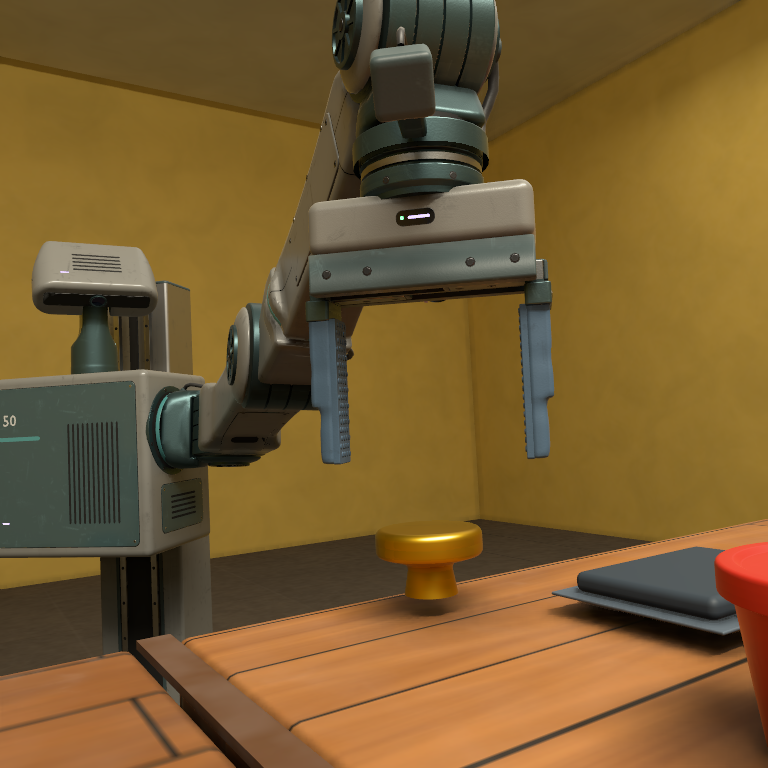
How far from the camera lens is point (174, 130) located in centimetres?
495.9

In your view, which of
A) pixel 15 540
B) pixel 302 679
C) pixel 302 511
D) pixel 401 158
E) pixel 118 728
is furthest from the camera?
pixel 302 511

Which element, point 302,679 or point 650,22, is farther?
point 650,22

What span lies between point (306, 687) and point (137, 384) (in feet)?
2.678

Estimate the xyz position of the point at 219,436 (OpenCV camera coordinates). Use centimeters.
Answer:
(-20.7, 6.6, 88.0)

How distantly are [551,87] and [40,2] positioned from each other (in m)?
3.340

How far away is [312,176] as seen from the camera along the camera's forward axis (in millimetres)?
458

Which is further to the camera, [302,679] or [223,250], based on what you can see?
[223,250]

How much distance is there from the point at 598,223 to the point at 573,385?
1.190m

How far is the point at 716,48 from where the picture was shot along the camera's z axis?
4.242 m

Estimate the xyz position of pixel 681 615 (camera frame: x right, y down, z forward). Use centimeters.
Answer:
(12.7, 9.9, 29.8)

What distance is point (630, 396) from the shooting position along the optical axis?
4.798 m

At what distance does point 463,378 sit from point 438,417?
44.8cm

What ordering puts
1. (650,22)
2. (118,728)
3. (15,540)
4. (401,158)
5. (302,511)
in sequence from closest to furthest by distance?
1. (118,728)
2. (401,158)
3. (15,540)
4. (650,22)
5. (302,511)

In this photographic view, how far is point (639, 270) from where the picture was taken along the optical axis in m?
4.726

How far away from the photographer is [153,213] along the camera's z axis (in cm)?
483.4

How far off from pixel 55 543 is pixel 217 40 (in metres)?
4.017

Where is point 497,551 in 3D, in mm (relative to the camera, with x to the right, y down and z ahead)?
(745, 1099, 4585)

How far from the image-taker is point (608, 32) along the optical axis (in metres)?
4.384

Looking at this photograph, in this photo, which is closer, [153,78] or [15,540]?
[15,540]

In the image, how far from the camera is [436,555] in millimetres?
339

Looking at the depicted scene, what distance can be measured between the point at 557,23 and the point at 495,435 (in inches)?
124.00

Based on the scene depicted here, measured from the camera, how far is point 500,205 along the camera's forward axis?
0.327 metres
